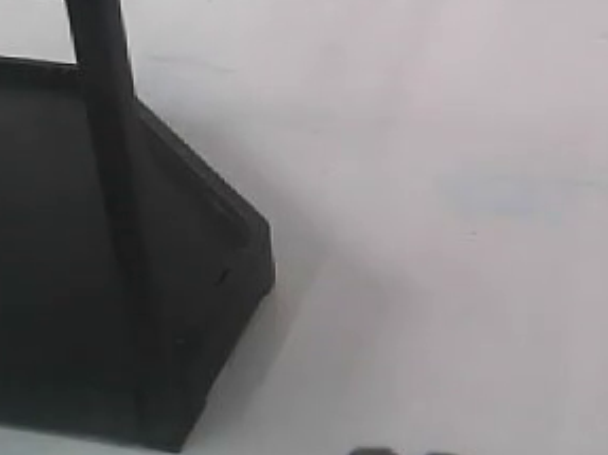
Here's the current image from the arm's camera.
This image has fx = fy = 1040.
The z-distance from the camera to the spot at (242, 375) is 36.1 centimetres.
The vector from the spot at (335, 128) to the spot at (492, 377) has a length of 19.2 centimetres.
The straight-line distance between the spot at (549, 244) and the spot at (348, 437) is 12.9 centimetres.
